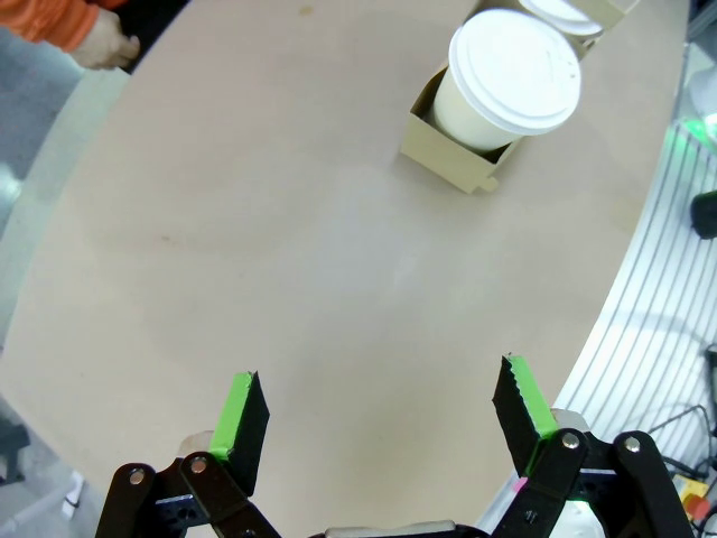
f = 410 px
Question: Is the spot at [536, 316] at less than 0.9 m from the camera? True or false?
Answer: true

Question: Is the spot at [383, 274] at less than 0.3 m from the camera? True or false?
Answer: false

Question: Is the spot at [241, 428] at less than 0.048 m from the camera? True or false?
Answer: false

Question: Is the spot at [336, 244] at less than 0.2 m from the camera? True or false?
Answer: false

